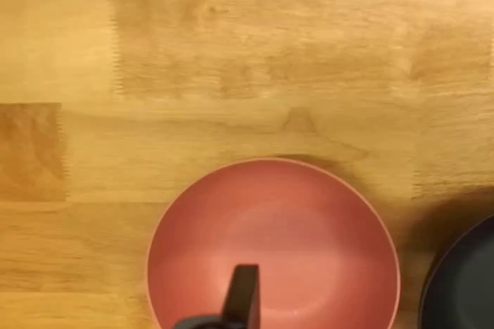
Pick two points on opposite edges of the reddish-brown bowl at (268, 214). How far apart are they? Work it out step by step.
True size: about 17.3 cm
Edges: (157, 227), (398, 292)
Apparent size = sqrt((398 - 157)^2 + (292 - 227)^2) = 250 px
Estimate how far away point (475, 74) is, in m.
0.363
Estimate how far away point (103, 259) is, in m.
0.420
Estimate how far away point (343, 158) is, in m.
0.385
